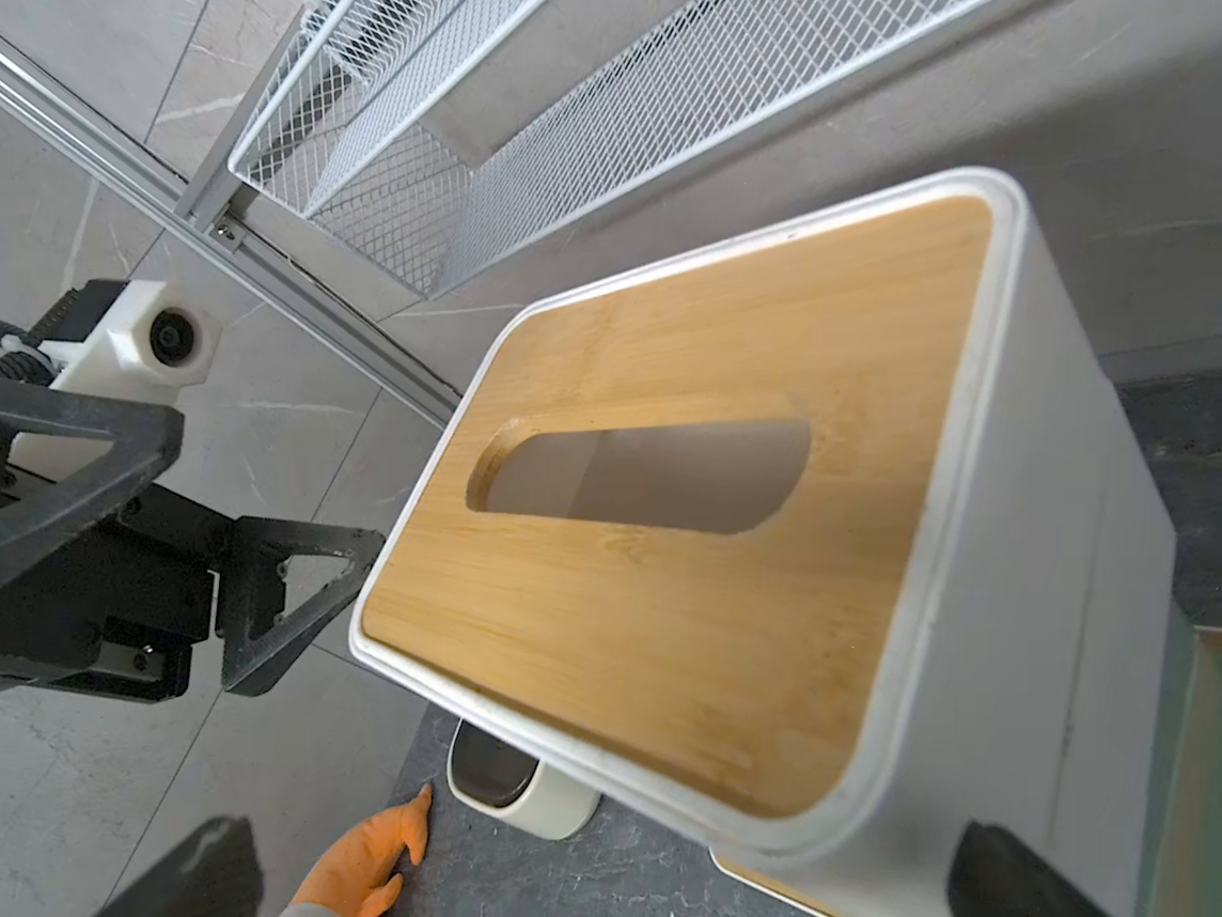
> If you measured the bamboo-lidded box with a tape, what would you get along its longest side? Roughly is fine.
About 0.20 m
> Let me know whether the bamboo-lidded box exceeds 0.079 m in width. Return a boolean.
True
> Give me the depth of the bamboo-lidded box. Roughly is fine.
About 0.12 m
